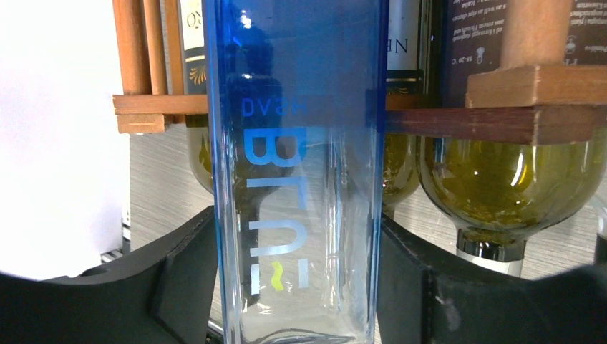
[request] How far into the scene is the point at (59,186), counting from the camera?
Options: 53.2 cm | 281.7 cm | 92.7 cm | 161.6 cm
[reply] 53.2 cm
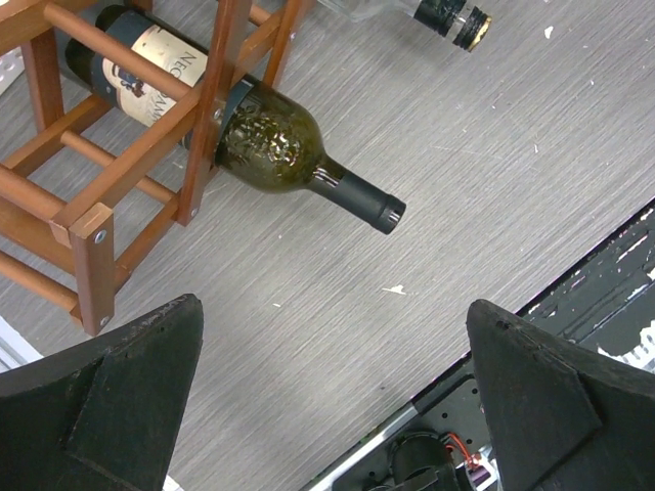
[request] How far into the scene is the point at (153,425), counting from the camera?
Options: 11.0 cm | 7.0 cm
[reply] 11.0 cm
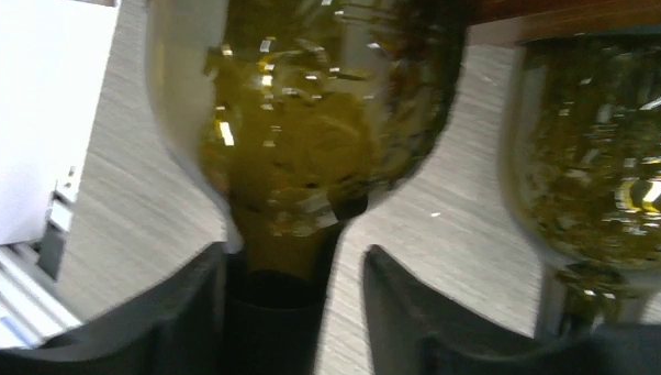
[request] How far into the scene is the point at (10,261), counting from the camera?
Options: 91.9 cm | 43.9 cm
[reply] 43.9 cm
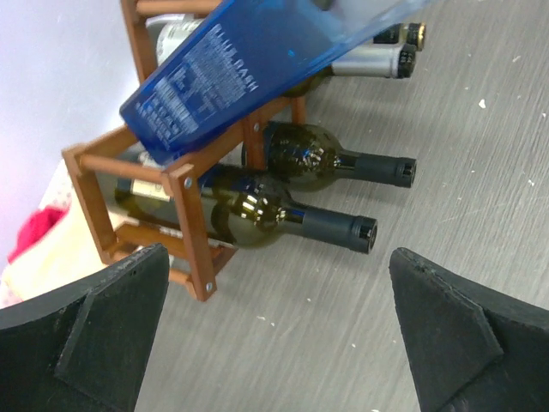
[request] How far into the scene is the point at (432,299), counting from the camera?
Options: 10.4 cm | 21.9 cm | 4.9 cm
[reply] 10.4 cm
